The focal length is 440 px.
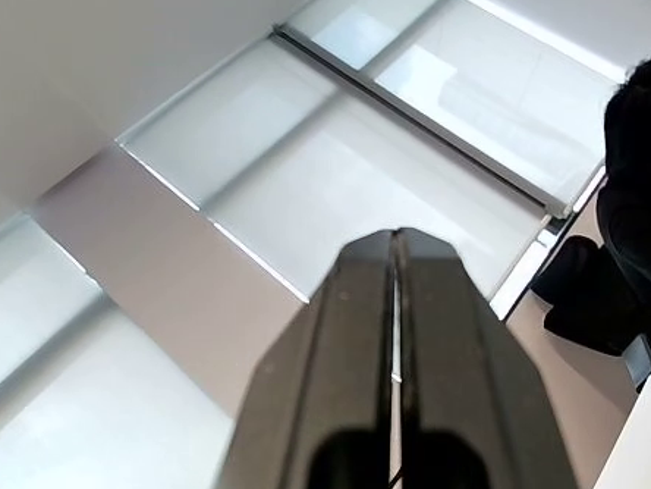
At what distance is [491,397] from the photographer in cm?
5.9

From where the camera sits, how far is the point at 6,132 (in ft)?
5.540

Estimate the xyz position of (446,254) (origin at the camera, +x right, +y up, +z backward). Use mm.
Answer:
(22, -2, -77)

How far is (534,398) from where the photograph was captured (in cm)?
6.0

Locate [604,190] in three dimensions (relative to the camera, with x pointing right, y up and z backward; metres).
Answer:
(0.607, 0.117, -0.897)

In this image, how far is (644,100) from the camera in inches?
30.70

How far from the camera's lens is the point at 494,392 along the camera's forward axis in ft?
0.197

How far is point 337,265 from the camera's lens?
7.9 cm

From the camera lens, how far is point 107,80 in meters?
1.796

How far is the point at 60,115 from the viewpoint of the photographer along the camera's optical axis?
69.92 inches

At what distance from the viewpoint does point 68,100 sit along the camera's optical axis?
1.748m

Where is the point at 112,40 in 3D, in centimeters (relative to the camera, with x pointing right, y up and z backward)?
(-75.5, 73.2, -168.9)
